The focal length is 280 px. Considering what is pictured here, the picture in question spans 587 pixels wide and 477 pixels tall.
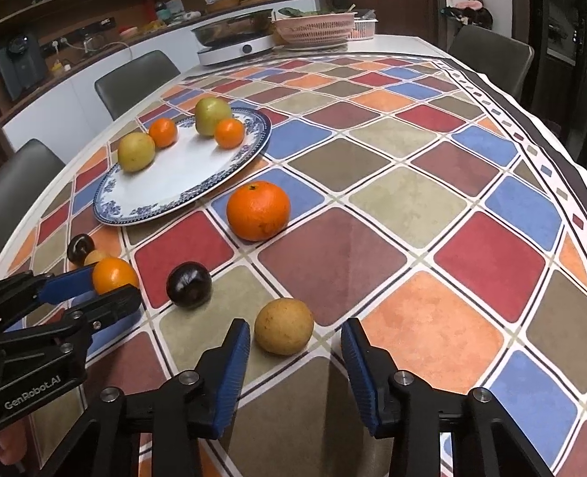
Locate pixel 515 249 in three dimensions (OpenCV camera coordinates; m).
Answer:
(0.150, 0.005, 0.142)

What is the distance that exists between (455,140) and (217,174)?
0.23 metres

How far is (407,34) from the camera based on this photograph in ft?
5.44

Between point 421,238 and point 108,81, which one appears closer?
point 421,238

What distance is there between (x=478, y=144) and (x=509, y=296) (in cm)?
18.1

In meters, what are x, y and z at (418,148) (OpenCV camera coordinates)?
(0.116, -0.085, 0.229)

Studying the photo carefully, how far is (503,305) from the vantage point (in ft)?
0.39

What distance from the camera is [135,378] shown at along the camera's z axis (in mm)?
126

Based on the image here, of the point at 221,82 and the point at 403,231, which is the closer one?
the point at 403,231

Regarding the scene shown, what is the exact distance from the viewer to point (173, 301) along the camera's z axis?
5.66 inches

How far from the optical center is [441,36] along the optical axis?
1.47m

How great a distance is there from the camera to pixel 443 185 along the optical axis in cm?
19.2

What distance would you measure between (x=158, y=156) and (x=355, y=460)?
0.35m

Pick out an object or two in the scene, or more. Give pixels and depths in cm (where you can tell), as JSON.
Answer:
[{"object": "white counter", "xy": [80, 73]}, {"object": "desk", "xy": [447, 221], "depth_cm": 16.7}]

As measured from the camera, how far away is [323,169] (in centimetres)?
22.5

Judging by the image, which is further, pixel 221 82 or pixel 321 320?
pixel 221 82

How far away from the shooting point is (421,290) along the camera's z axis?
0.14 metres

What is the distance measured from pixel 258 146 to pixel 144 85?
88.3 centimetres
